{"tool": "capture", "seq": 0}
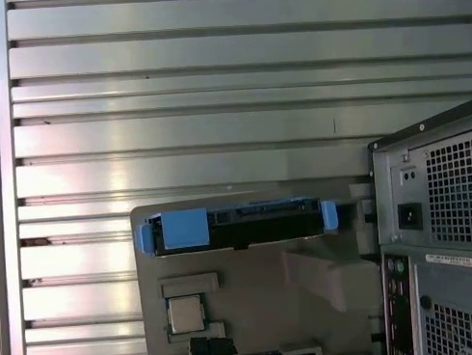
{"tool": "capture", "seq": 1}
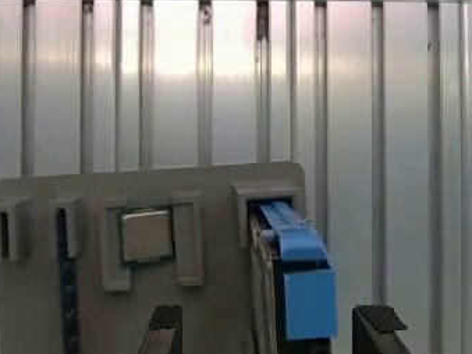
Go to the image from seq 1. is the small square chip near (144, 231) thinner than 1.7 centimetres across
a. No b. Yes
a.
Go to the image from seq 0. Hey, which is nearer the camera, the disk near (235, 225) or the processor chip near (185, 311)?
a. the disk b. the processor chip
a.
